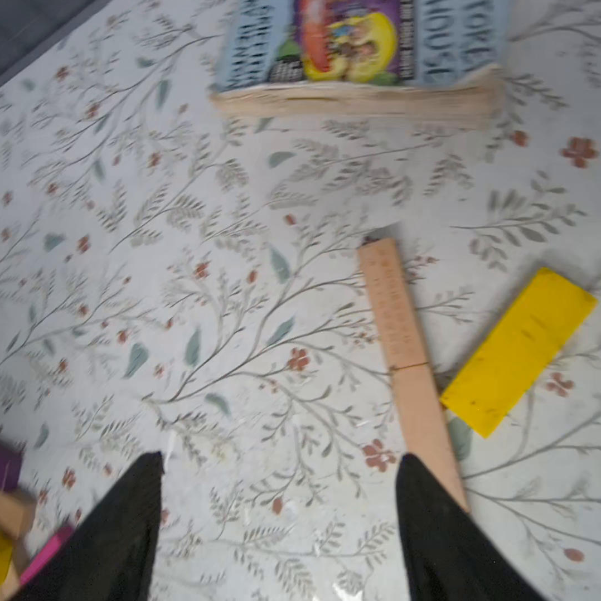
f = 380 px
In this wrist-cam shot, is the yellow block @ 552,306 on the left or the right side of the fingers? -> right
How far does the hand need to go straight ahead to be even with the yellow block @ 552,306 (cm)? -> 10.9 cm
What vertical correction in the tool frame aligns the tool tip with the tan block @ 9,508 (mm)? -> down: 257 mm
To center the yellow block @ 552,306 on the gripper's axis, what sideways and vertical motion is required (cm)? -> right: 14.5 cm / down: 2.2 cm
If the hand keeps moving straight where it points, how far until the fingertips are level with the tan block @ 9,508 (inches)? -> 5.9 in
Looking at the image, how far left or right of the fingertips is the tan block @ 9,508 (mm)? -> left: 251 mm
